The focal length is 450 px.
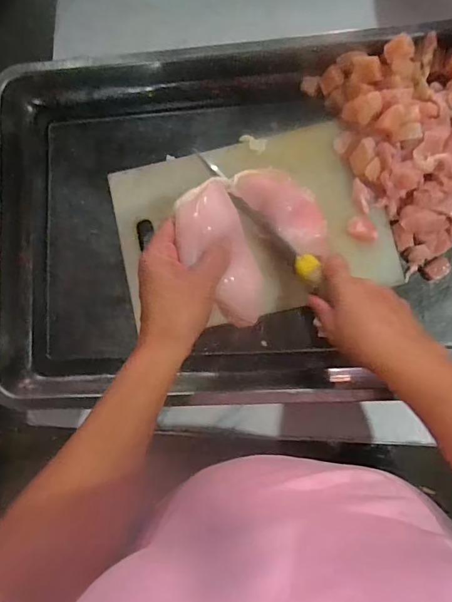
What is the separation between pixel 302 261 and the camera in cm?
44.5

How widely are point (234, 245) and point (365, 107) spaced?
0.726 feet

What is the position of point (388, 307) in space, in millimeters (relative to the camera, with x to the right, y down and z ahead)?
(141, 6, 390)

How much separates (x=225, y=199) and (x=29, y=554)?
0.304 m

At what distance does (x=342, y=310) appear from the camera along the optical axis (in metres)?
0.406

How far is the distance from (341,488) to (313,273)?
0.659 ft

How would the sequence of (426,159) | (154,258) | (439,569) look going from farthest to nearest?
1. (426,159)
2. (154,258)
3. (439,569)

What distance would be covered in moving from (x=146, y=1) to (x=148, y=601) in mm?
634

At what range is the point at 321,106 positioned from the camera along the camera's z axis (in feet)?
1.706

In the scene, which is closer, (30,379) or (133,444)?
(133,444)

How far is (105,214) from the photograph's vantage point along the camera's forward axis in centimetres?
55.1

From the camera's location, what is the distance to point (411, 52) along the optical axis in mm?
470

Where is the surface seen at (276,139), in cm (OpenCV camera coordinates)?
(5.8, -18.5, 51.5)

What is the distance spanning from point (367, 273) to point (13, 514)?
394 millimetres

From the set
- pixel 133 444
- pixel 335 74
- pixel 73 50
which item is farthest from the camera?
pixel 73 50

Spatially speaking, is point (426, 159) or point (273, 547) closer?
point (273, 547)

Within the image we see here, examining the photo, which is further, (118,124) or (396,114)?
(118,124)

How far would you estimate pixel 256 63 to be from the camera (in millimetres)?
519

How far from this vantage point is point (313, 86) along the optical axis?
0.514 m

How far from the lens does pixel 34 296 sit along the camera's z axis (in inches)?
20.88

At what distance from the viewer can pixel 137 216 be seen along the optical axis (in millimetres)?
518

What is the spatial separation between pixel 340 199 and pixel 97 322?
31.8 centimetres

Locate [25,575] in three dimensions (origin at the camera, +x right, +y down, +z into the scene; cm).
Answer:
(-12.4, 17.0, 27.9)
